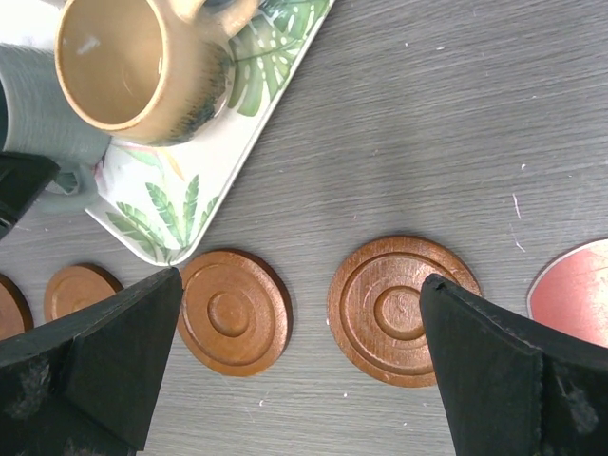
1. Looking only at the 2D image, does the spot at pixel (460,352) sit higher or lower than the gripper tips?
In the 2D image, the spot at pixel (460,352) appears lower than the gripper tips.
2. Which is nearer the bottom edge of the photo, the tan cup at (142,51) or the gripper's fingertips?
The gripper's fingertips are closer to the bottom edge than the tan cup at (142,51).
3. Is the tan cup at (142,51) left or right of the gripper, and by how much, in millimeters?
For the tan cup at (142,51): 111 millimeters left.
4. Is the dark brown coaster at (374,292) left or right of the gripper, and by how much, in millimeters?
For the dark brown coaster at (374,292): 52 millimeters right.
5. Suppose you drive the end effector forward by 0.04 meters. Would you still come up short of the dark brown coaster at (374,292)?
Yep.
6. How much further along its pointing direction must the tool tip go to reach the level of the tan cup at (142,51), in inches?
The tan cup at (142,51): 7.8 inches.
